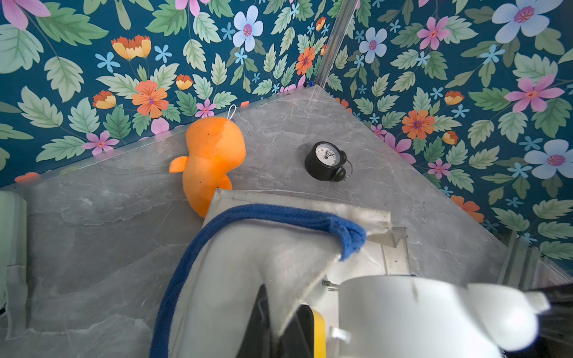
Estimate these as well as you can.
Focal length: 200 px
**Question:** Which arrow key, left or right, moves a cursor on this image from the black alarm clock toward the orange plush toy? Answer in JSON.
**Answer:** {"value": "left"}

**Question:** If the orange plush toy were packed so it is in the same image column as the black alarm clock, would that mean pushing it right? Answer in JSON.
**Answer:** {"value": "yes"}

